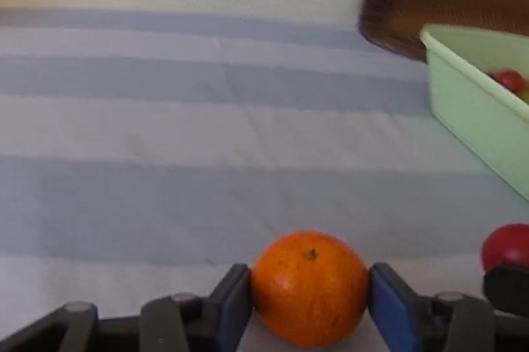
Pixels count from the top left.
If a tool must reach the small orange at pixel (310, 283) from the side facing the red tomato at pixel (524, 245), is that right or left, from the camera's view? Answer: right
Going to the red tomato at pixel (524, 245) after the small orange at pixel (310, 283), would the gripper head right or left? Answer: right
